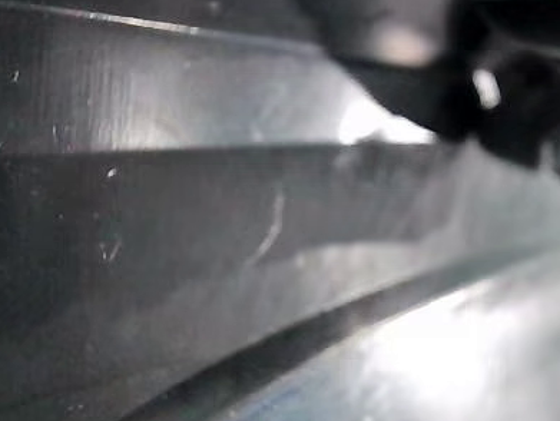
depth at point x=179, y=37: 8.0 cm.
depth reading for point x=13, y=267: 7.2 cm.
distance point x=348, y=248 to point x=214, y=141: 3.6 cm.
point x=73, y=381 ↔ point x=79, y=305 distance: 1.1 cm.
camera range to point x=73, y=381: 7.5 cm.
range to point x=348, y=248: 9.2 cm.
